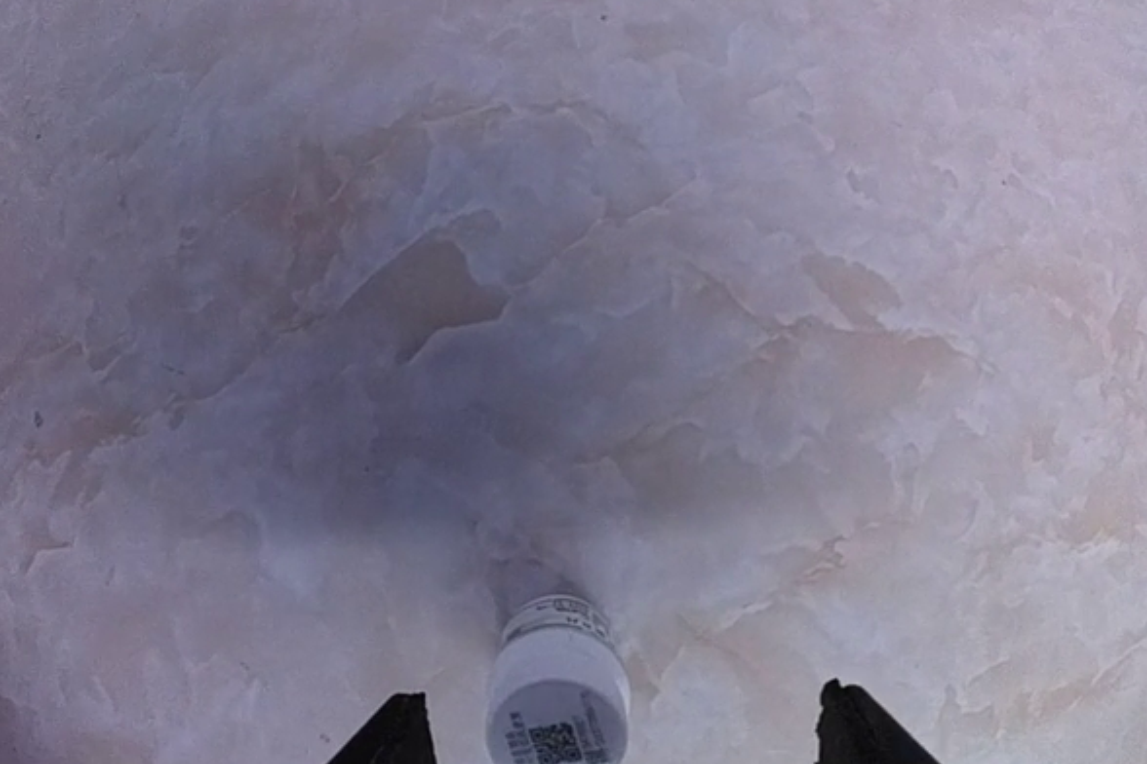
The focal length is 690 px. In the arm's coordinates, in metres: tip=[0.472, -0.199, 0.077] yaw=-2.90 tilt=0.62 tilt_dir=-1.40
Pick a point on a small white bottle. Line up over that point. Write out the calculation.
Small white bottle: at (558, 724)
Spot straight below the gripper: (621, 688)
Error right in the picture ≈ -0.012 m
Error up in the picture ≈ -0.005 m
Picture right, in the arm's axes = (cos(yaw), sin(yaw)) = (cos(-2.90), sin(-2.90)) = (-0.971, -0.239)
Picture up, in the arm's axes = (-sin(yaw), cos(yaw)) = (0.239, -0.971)
Move = error right × picture right + error up × picture up = -0.012 × (-0.971, -0.239) + (-0.005) × (0.239, -0.971) = (0.010, 0.008) m
New position = tip + move = (0.472, -0.199) + (0.010, 0.008) = (0.482, -0.191) m
Distance to move = √(0.010² + 0.008²) = 0.013 m
Lined up to begin with (within 0.02 m)? 0.013 < 0.02, so yes
